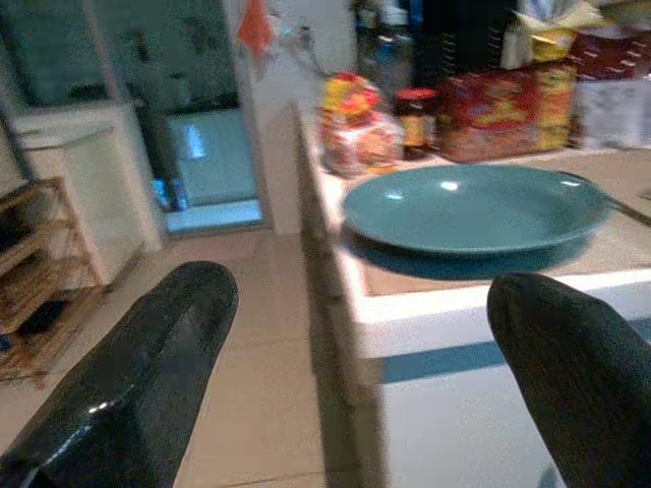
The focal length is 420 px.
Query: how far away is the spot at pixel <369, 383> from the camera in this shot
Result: 342 mm
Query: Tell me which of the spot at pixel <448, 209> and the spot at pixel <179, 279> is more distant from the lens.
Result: The spot at pixel <448, 209>
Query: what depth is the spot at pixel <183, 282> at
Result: 85 mm
